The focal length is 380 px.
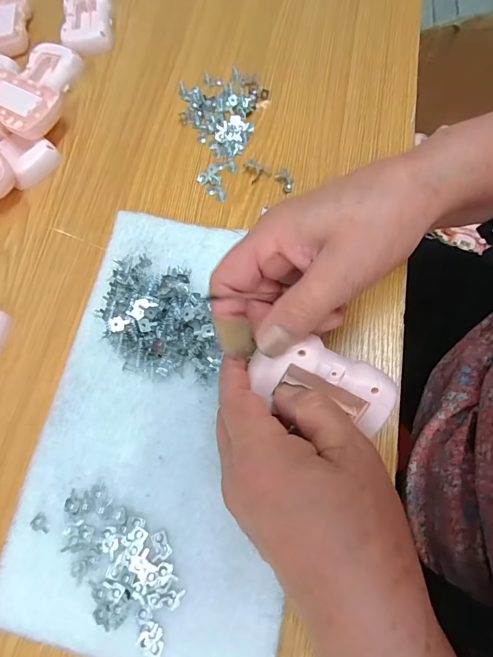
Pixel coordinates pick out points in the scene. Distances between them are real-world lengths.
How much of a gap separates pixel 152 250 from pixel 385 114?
10.07 inches

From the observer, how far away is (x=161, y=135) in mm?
374

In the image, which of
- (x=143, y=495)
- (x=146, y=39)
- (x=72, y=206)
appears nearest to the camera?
(x=143, y=495)

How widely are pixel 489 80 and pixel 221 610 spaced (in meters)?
1.156

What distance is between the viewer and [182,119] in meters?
0.375

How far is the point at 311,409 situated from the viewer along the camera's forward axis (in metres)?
0.189

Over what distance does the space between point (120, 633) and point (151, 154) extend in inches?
14.72

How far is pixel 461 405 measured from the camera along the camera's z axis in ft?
0.993

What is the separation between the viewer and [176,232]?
0.321 m

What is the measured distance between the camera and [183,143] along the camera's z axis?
36.7 cm

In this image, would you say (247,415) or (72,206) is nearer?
(247,415)

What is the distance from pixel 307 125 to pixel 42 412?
0.338m

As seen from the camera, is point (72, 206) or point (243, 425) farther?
point (72, 206)

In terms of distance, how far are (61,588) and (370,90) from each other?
47.9cm

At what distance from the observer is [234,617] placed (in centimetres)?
23.2

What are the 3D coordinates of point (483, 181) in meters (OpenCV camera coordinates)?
(0.126, -0.078, 0.195)

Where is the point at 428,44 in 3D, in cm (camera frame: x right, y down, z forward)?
(39.8, -62.0, 80.4)

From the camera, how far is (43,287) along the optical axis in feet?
1.086

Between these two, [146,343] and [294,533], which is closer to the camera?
[294,533]

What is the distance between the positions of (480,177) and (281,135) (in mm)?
214

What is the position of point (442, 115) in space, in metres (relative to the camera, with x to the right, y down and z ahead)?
(0.529, -0.575, 0.994)

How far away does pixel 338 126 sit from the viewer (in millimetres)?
354

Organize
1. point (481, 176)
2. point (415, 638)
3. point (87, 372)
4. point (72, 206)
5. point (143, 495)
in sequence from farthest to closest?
1. point (72, 206)
2. point (87, 372)
3. point (143, 495)
4. point (481, 176)
5. point (415, 638)
